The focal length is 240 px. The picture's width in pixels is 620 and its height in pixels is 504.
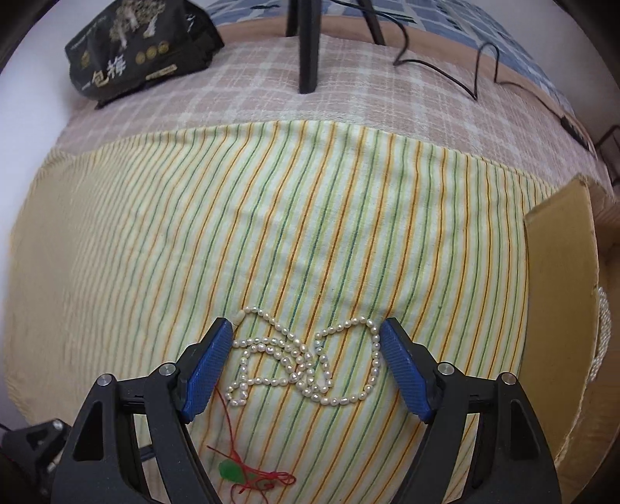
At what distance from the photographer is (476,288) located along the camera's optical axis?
0.106 meters

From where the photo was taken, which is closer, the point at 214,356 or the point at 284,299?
the point at 214,356

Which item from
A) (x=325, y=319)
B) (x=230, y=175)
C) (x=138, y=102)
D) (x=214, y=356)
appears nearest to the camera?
(x=214, y=356)

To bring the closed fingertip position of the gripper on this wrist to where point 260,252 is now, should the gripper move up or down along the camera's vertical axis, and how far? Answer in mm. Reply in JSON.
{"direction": "up", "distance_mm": 39}

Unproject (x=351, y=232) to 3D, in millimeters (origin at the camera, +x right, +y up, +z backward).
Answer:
(24, 13, -121)

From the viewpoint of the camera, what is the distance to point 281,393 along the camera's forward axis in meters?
0.105

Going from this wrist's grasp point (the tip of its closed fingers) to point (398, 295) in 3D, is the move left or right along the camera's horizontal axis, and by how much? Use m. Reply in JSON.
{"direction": "right", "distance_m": 0.046}

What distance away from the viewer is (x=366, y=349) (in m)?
0.107

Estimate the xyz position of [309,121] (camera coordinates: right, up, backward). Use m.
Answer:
(0.003, 0.088, -0.137)

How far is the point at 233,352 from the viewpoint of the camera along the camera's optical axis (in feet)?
0.368

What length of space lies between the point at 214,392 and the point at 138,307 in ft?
0.238

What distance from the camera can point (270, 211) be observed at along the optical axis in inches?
5.04

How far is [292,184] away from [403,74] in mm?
160

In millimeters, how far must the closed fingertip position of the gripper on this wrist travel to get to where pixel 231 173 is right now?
101

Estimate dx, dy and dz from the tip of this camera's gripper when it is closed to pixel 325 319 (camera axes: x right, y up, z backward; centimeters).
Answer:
(0.9, 0.7, 1.7)

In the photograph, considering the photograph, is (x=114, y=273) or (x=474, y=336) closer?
(x=474, y=336)

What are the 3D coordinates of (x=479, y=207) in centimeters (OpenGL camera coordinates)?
(10.9, 3.2, -11.8)

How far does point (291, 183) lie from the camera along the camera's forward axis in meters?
0.131

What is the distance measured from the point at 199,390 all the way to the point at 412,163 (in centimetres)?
15.7

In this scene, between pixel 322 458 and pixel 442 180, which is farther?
pixel 442 180

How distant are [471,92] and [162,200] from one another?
0.289m

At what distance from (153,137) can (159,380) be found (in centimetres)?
19.5

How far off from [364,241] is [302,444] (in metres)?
0.112

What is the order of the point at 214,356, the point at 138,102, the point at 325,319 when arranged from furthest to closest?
the point at 138,102, the point at 325,319, the point at 214,356

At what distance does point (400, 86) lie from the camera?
151 mm

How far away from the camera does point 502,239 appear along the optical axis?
11.1cm

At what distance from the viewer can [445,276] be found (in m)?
0.110
